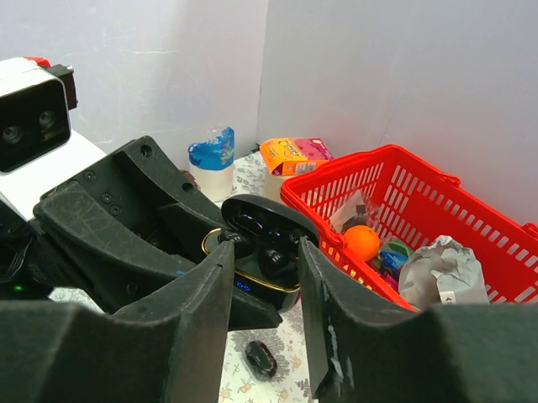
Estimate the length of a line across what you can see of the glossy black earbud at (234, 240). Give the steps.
Physical size ≈ 1.8 cm
Edge pixels: (223, 230), (250, 254)
Size in the image = sqrt((250 - 223)^2 + (254 - 230)^2) = 36 px
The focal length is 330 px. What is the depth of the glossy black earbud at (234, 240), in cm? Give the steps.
Depth = focal length * physical size / size in the image = 330 * 1.8 / 36 = 16.5 cm
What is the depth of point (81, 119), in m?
0.699
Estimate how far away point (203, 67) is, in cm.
82.3
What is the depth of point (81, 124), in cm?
70.5
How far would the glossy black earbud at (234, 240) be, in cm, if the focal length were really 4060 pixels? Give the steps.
Depth = focal length * physical size / size in the image = 4060 * 1.8 / 36 = 203.0 cm
